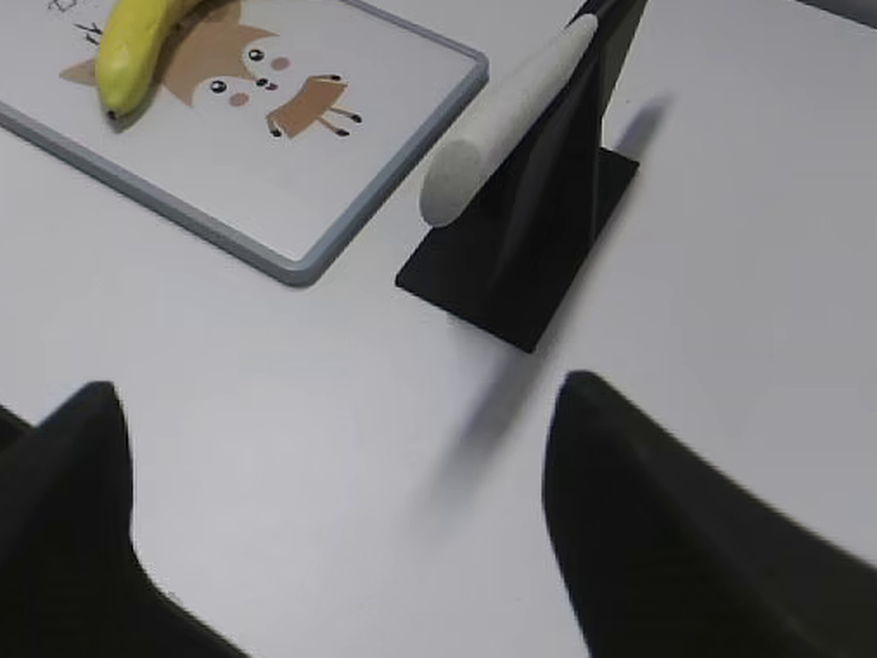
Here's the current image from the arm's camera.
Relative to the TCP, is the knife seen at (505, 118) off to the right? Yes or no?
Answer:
Yes.
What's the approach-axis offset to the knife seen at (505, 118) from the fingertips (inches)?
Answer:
That'd be 7.7 inches.
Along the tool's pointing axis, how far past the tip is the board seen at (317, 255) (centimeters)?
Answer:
Still 29.7 centimeters.
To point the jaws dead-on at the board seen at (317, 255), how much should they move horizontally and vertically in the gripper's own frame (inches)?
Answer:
The gripper should go 0.3 inches left and 3.9 inches down.
